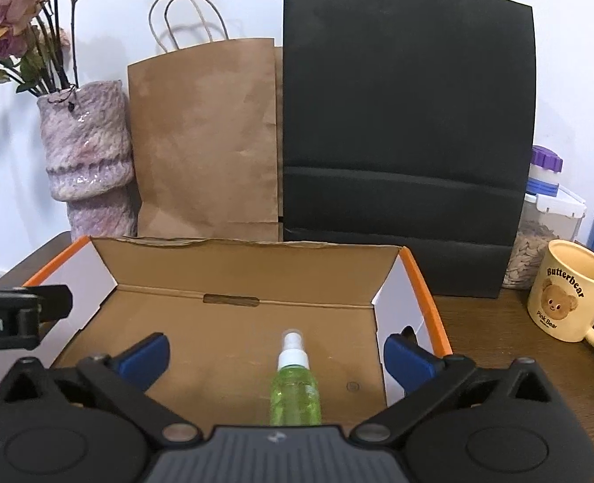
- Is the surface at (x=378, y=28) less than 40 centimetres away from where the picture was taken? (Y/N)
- Y
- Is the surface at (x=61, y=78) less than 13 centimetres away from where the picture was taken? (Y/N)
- N
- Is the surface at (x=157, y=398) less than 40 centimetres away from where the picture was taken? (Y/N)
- Y
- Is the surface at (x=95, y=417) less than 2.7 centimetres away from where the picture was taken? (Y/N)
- N
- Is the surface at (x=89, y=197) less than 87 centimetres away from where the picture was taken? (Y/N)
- Y
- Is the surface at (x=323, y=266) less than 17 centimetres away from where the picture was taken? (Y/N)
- N
